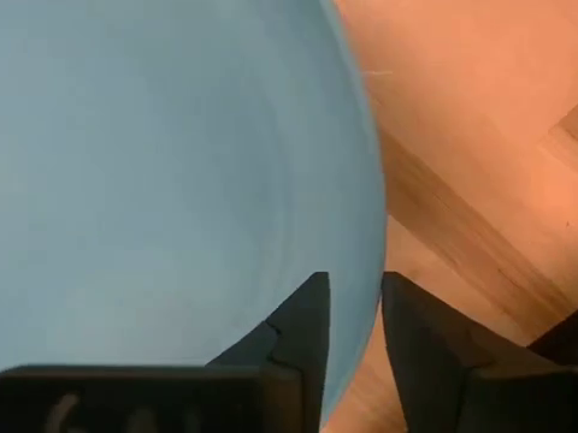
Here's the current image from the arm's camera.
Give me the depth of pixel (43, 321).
0.171 m
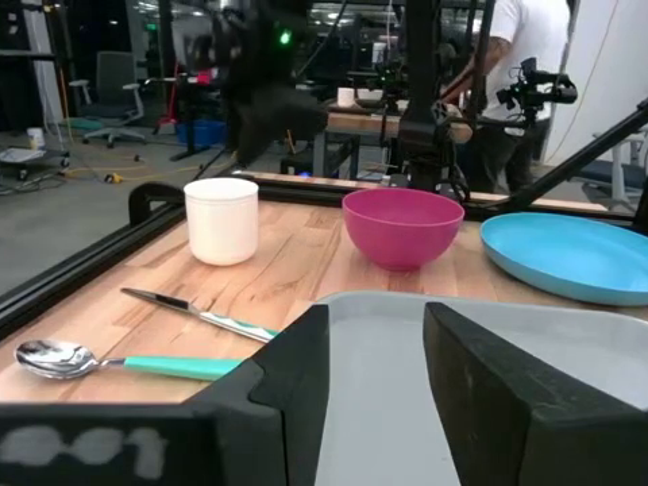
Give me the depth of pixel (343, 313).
0.424 m
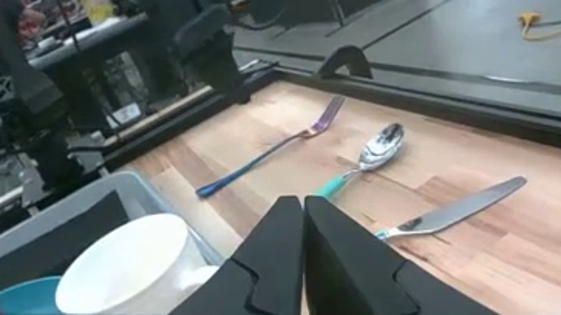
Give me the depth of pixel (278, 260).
0.075 m
